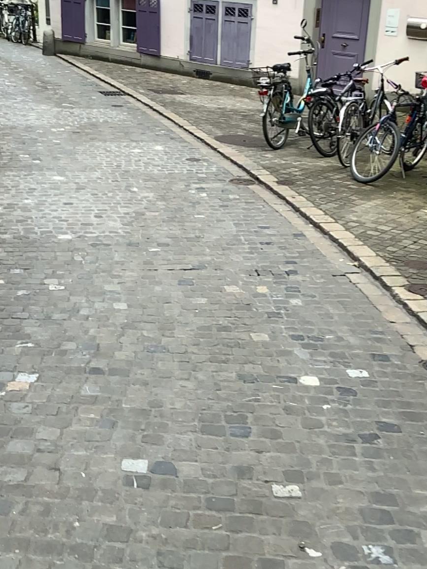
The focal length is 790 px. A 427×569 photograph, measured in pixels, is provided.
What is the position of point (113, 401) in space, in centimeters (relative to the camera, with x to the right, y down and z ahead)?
(-42, 49, 333)

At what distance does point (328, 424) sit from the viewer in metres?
3.29

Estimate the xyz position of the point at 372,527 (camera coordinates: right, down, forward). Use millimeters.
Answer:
(524, 800, 2614)

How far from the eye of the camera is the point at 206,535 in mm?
2510

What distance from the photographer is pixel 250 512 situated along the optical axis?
2.64 meters

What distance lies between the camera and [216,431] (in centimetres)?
316

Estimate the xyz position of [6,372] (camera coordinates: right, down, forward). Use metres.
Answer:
(-0.92, 0.39, 3.53)

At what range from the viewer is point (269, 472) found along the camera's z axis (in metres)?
2.90

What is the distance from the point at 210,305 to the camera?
4507mm

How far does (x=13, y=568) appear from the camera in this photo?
2276mm

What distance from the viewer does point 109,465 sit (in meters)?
2.85

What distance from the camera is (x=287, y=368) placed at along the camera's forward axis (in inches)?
150
